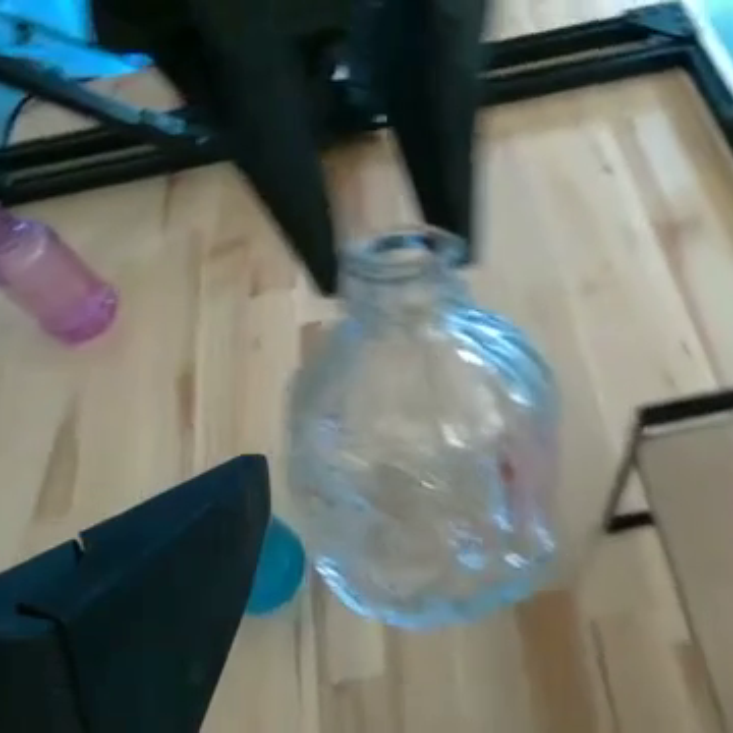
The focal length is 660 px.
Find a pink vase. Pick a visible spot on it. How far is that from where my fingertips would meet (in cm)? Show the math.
Where the fingertips would meet: at (512, 477), depth ≈ 10.9 cm
Pink vase: at (35, 267), depth ≈ 51.3 cm
Forward = object depth − fingertip depth = 51.3 − 10.9 = 40.4 cm
Right of the fingertips ≈ -33.5 cm
Down from the fingertips ≈ -9.4 cm
Total distance = √(forward² + right² + down²) = √(40.4² + (-33.5)² + (-9.4)²) = 53.3 cm
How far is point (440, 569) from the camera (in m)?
0.140
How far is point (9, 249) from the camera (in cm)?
49.7
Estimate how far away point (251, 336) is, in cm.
55.7
